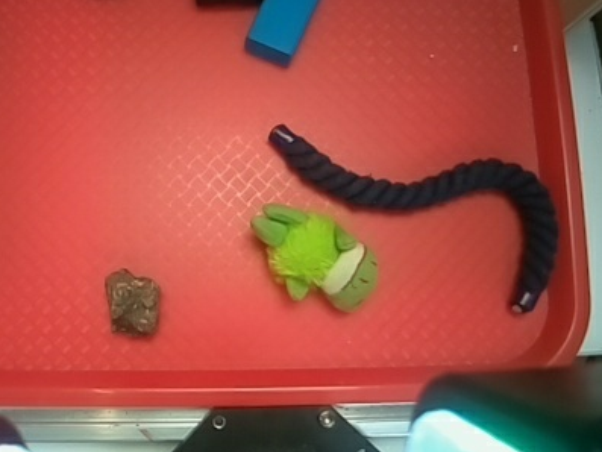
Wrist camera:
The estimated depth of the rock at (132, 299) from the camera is 0.257m.
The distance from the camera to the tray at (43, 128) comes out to 0.285m.
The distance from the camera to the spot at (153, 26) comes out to 0.305m.
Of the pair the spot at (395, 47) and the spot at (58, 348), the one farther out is the spot at (395, 47).
